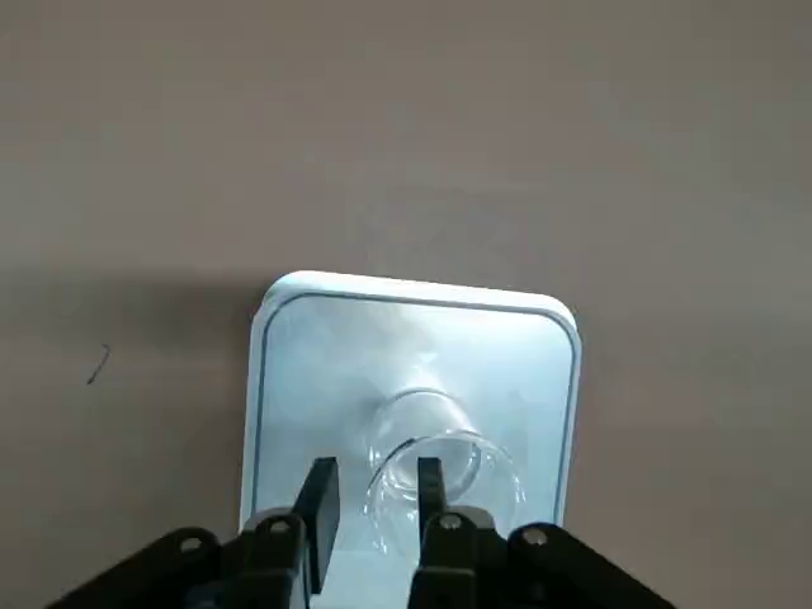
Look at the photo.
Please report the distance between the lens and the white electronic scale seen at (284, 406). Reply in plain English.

The white electronic scale seen at (284, 406) has a depth from the camera of 20.6 centimeters.

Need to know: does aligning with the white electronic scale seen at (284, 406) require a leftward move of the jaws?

Yes

